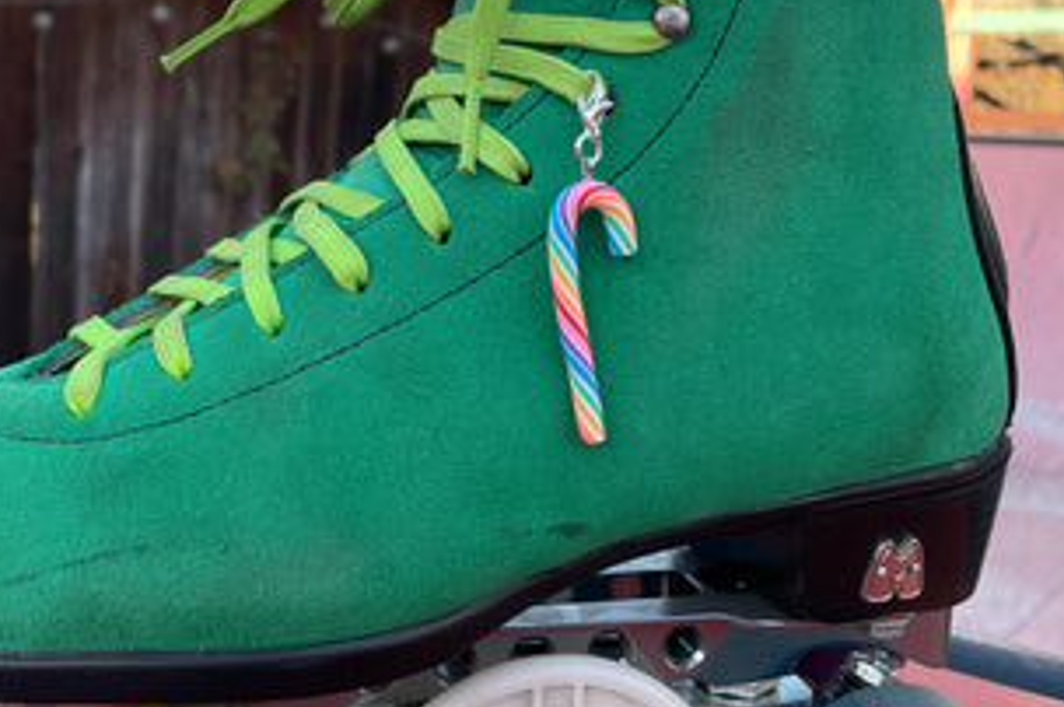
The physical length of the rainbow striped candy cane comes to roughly 0.052 m.
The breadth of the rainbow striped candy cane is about 0.017 m.
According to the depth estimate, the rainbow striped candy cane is 0.372 m from the camera.
